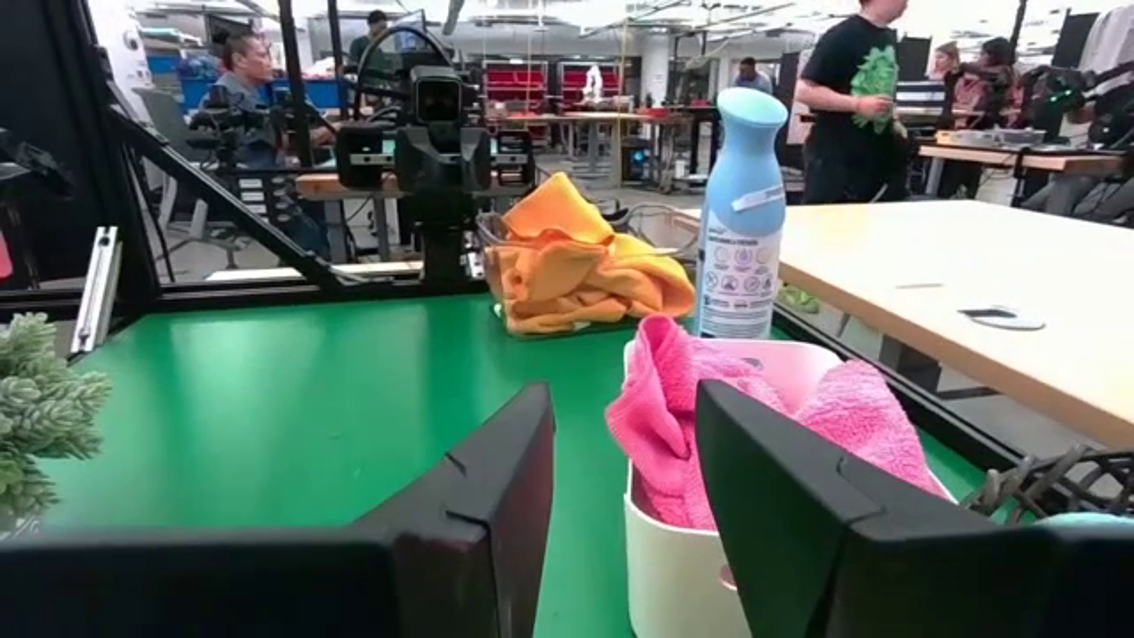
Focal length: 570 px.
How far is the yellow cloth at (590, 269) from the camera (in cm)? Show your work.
Physical span ≈ 13.2 cm
Edges: (582, 198), (597, 321)
Apparent span = √((597 − 582)² + (321 − 198)²) = 124 px
Distance = focal length × physical span / apparent span = 570 × 13.2 / 124 = 60.7 cm
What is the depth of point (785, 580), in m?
0.071
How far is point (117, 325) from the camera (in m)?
0.656
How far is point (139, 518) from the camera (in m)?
0.350
